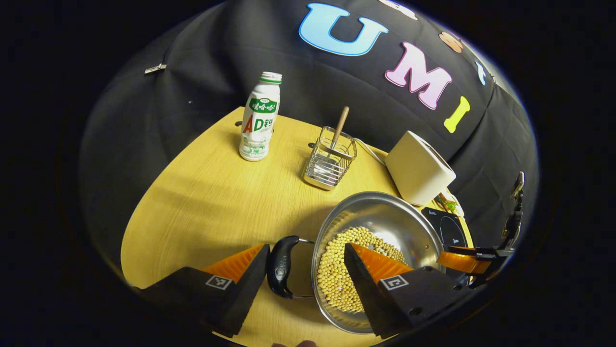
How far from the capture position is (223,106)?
0.493 m

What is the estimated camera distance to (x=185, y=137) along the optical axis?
20.53 inches

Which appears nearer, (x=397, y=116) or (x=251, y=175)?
(x=251, y=175)

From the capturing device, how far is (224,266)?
0.285ft

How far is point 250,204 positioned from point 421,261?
354 mm

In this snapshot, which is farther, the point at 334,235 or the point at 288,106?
the point at 288,106

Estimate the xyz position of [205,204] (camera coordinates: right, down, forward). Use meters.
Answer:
(-0.160, 0.048, 0.198)

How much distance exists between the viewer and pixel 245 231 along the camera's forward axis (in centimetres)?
19.5

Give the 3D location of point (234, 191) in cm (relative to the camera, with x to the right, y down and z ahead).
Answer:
(-12.4, 2.8, 23.7)

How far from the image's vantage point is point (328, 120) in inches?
24.01

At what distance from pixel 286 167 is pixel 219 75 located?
0.513 m

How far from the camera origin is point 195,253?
137 millimetres

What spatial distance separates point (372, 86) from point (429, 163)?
41.8 centimetres

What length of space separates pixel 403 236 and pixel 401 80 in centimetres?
67.9

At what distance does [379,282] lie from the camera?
6.8cm

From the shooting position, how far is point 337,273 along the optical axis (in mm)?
179

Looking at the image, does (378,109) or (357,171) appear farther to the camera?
(378,109)

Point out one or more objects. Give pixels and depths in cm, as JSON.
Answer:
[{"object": "counter", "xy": [207, 202], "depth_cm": 20.1}]
